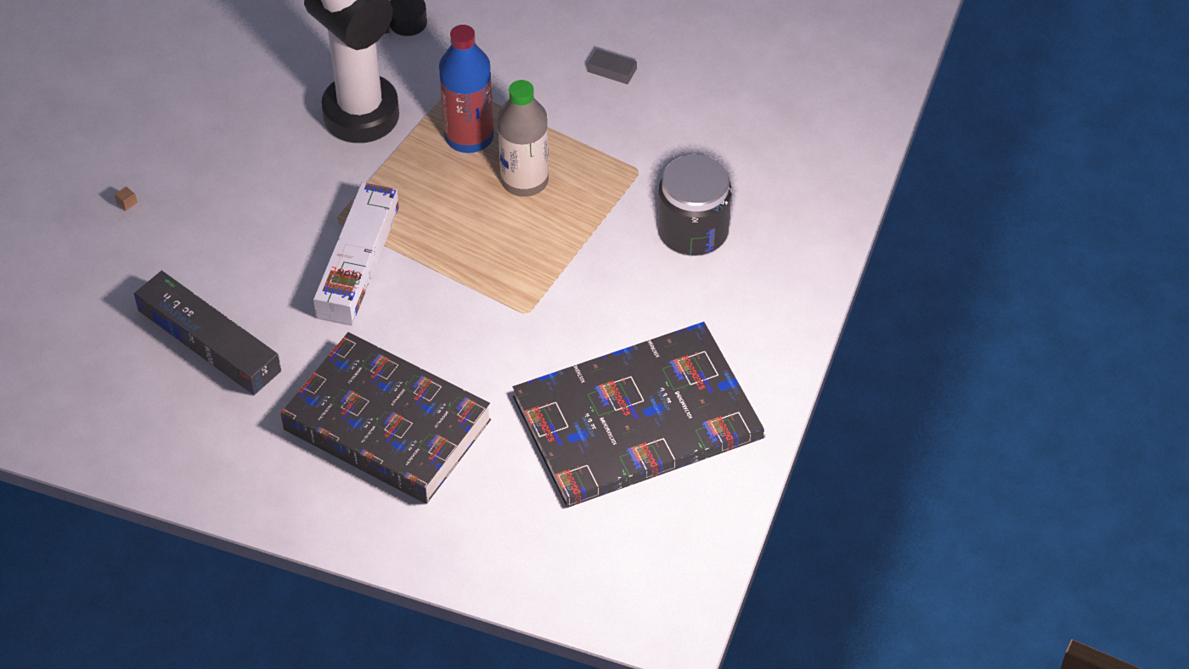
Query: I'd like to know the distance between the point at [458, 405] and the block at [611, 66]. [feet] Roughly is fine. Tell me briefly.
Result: About 2 feet.
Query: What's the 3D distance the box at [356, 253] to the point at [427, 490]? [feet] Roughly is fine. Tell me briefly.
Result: Roughly 1 foot in a straight line.
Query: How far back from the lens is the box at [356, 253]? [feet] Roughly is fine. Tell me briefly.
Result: Roughly 9 feet.
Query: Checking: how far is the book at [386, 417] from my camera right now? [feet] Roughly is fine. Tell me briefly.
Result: It's 9 feet away.
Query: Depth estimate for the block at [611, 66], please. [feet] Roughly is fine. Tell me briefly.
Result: Somewhere near 10 feet.
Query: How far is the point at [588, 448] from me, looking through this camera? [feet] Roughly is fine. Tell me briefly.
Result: The camera is 9 feet from the point at [588, 448].
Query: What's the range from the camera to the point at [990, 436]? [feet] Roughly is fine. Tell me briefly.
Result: The depth is 11 feet.
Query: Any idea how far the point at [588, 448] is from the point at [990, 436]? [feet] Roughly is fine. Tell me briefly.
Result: Just about 3 feet.
